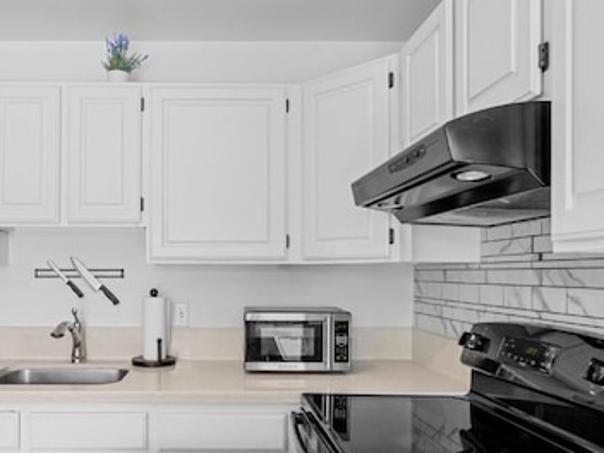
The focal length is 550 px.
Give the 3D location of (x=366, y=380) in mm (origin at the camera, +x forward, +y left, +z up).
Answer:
(2182, -247, -611)

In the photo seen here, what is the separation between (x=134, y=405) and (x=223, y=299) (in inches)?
31.1

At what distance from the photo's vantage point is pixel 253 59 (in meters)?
2.68

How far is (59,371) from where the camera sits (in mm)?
2297

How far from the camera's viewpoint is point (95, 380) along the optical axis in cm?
232

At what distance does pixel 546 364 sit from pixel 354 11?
5.35 ft

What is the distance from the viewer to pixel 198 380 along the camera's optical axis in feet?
6.85

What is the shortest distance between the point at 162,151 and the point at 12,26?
910 mm

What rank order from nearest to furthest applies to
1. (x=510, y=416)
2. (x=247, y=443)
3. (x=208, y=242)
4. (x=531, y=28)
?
1. (x=531, y=28)
2. (x=510, y=416)
3. (x=247, y=443)
4. (x=208, y=242)

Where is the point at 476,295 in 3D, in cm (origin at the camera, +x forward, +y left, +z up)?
(213, -64, -26)

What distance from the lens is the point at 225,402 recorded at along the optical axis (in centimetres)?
193

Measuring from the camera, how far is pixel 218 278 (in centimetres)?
259

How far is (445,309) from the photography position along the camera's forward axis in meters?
2.38

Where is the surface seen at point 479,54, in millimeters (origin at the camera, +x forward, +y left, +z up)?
(1518, -445, 436)

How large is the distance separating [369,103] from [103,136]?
1.10 m

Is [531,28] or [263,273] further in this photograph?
[263,273]

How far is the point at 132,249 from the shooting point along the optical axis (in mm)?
2529

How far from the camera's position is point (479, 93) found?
151cm

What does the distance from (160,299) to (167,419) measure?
0.63 meters

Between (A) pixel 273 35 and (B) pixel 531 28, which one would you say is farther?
(A) pixel 273 35

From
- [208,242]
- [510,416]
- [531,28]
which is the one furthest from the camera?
[208,242]

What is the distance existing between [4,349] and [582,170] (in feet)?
7.86

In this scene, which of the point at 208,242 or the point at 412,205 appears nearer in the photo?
the point at 412,205
